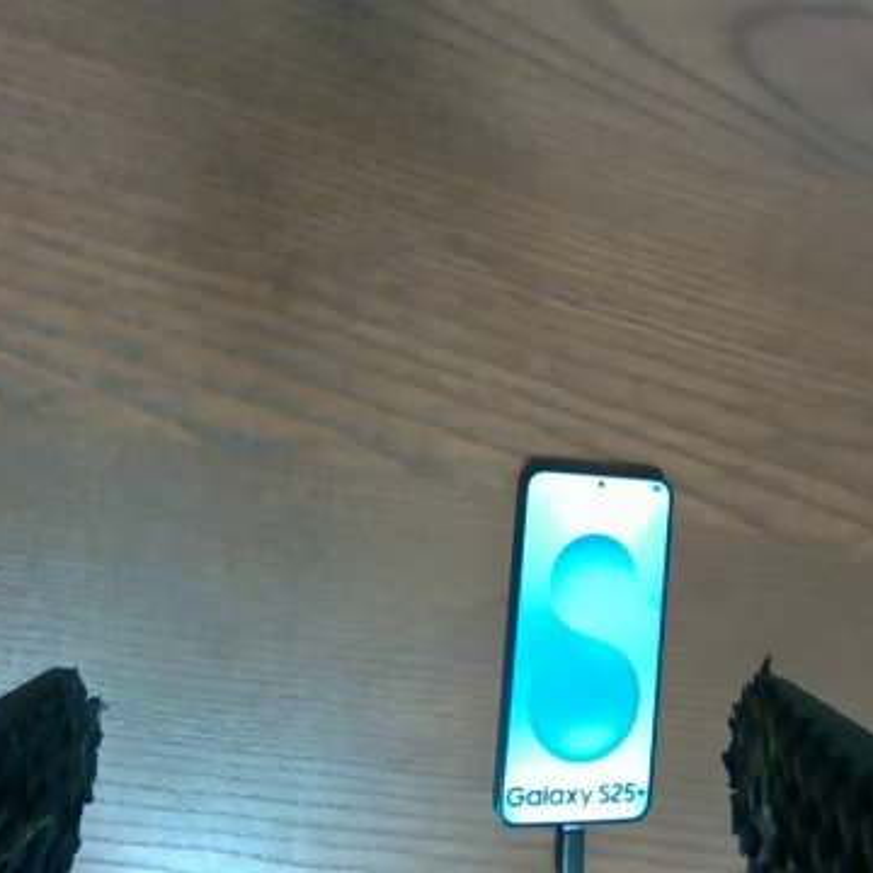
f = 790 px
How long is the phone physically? About 15.8 centimeters.
